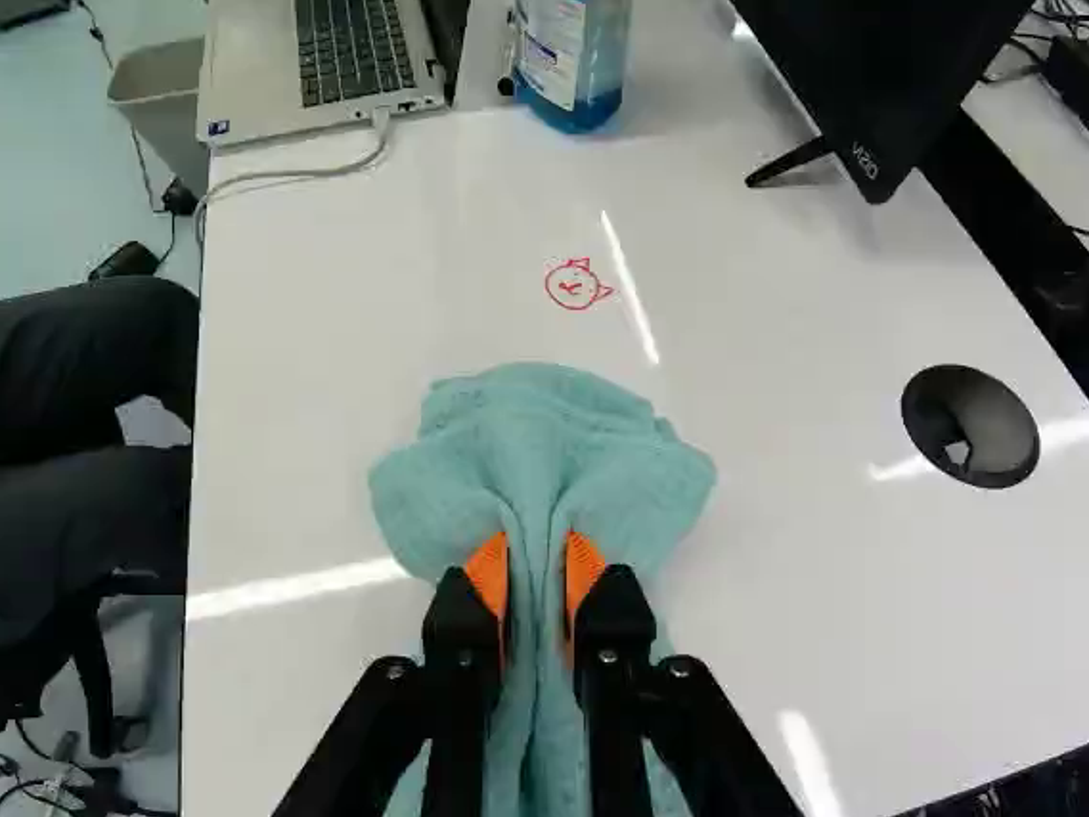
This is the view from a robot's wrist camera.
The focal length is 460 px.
(1) Determine the vector, in centimeters, from the camera's origin to the laptop, with components along x forward, y right, z up.
Solution: 42.7, -22.7, 39.2
(2) Output the position of the blue-based bottle relative to the camera: x, y, z in centimeters, axes x forward, y right, z up.
Solution: 33.4, 3.2, 32.5
(3) From the gripper camera's point of view, where exactly is the red doodle? Please answer with x, y, z in centimeters using the axes x forward, y right, z up.
Solution: 34.2, 3.3, 13.9
